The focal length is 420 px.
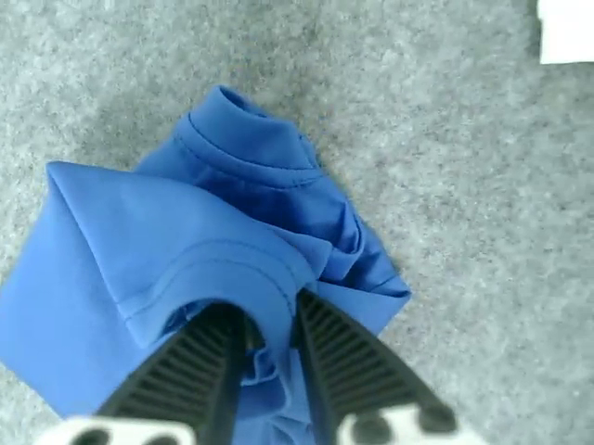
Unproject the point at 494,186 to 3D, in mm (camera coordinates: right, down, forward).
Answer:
(88, -16, 187)

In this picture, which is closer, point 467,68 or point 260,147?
point 260,147

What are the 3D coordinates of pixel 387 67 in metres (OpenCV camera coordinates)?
(0.040, -0.068, 0.183)

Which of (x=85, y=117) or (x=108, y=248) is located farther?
(x=85, y=117)

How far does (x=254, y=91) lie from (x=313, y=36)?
0.035 metres

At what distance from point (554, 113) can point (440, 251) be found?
7.6cm

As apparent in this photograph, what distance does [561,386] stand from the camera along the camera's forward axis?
7.65 inches

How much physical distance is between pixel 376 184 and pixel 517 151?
6.2 centimetres

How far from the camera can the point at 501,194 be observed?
7.35 inches

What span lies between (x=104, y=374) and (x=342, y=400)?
0.096m

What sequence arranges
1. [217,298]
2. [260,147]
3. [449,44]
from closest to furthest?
1. [217,298]
2. [260,147]
3. [449,44]

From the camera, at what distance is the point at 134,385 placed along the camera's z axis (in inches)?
3.40

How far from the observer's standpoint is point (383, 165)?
0.189 m

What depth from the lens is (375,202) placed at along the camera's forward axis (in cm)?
19.1

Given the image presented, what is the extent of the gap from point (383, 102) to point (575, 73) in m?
0.082

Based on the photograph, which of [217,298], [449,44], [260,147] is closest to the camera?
[217,298]

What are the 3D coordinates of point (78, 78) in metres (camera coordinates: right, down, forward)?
(-0.100, -0.067, 0.193)

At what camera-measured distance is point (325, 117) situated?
0.187 meters

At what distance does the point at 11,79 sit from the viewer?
0.195 metres

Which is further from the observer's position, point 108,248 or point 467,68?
point 467,68

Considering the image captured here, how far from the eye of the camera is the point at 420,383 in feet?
0.281

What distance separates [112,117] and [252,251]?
0.115 meters

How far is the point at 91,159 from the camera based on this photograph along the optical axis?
0.197 m
